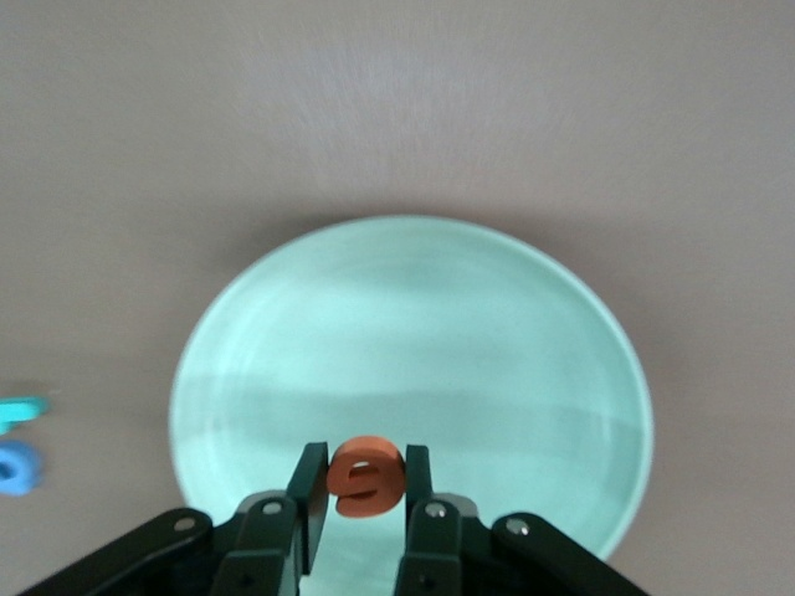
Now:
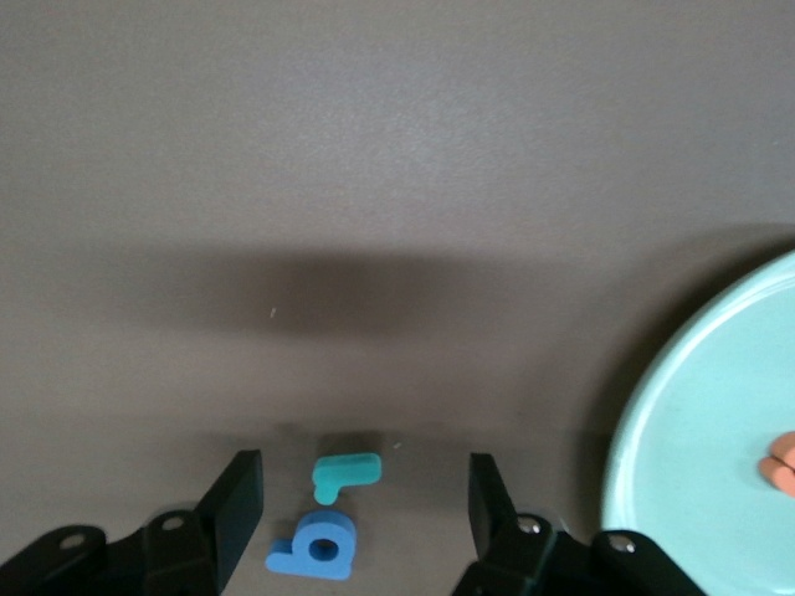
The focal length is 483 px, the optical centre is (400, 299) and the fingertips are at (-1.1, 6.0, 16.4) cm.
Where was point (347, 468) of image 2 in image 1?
[13, 408]
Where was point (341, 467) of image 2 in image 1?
[5, 406]
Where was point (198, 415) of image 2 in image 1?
out of view
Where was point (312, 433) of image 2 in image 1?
out of view
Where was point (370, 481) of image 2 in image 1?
[30, 417]
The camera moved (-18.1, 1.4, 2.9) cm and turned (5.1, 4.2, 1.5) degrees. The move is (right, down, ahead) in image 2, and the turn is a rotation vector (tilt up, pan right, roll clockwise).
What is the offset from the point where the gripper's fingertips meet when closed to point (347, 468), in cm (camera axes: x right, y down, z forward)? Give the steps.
Match in image 1: (13, 408)
Lens distortion: small
Corrected for the turn = (13, 408) rotated by (-5.1, -4.2, -1.5) degrees = (-57, 475)
Disparity in x = -57 - 347 = -404 px
Pixels from centre = -57 - 400 = -457 px
Depth = (focal length × move right - pixels from centre × move ahead) / disparity = (483 × (-18.1) - (-457) × 2.9) / (-404) = (-8742.3 - (-1325.3)) / (-404) = -7417 / (-404) = 18.4 cm
Right of the camera = (x - centre x) × depth / focal length = (347 - 400) × 18.4 / 483 = -2.0 cm
Down from the camera = (y - centre y) × depth / focal length = (468 - 299) × 18.4 / 483 = 6.4 cm
From the fingertips = (right, down, depth) - fingertips = (-2.0, 6.4, 18.4) - (-1.1, 6.0, 16.4) = (-0.9, 0.4, 2.0) cm
Is that point where the fingertips would close? no
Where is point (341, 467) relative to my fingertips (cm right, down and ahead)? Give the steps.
Match in image 1: (5, 406)
Lens distortion: small
Corrected for the turn = (5, 406) rotated by (-5.1, -4.2, -1.5) degrees = (-66, 473)
Disparity in x = -66 - 341 = -407 px
Pixels from centre = -66 - 400 = -466 px
Depth = (focal length × move right - pixels from centre × move ahead) / disparity = (483 × (-18.1) - (-466) × 2.9) / (-407) = (-8742.3 - (-1351.4)) / (-407) = -7390.9 / (-407) = 18.2 cm
Right of the camera = (x - centre x) × depth / focal length = (341 - 400) × 18.2 / 483 = -2.2 cm
Down from the camera = (y - centre y) × depth / focal length = (467 - 299) × 18.2 / 483 = 6.3 cm
From the fingertips = (right, down, depth) - fingertips = (-2.2, 6.3, 18.2) - (-1.1, 6.0, 16.4) = (-1.1, 0.3, 1.8) cm
Is that point where the fingertips would close? no
